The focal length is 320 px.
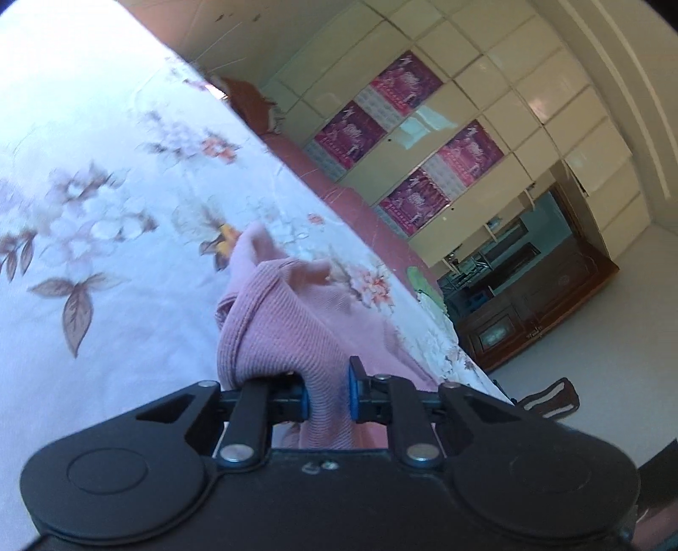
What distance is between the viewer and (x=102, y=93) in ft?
0.779

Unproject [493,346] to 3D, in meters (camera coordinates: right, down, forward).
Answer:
(1.717, 0.618, 2.985)

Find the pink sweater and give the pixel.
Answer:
[279, 321]

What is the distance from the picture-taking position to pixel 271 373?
10.8 cm

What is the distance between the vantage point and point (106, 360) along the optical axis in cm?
13.2

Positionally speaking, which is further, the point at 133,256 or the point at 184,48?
the point at 184,48

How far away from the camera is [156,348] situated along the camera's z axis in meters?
0.162

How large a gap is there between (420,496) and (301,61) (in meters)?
2.702

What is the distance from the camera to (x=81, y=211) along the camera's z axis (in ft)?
0.542

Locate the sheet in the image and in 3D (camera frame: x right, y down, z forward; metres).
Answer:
(106, 211), at (-0.165, -0.056, 0.184)

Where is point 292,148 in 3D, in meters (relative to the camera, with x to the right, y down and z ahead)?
(-0.241, -0.865, 1.825)

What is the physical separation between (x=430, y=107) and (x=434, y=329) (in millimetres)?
2221

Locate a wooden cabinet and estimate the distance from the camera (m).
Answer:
(529, 305), 2.912 m

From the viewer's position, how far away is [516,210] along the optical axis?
2.641m

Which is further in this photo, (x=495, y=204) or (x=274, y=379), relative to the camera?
(x=495, y=204)

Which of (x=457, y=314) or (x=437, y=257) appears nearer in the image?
(x=437, y=257)

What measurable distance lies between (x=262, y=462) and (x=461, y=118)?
8.685ft

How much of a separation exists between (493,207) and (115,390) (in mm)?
2810

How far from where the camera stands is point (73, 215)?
15.8 centimetres

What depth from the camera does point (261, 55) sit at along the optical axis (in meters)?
1.617
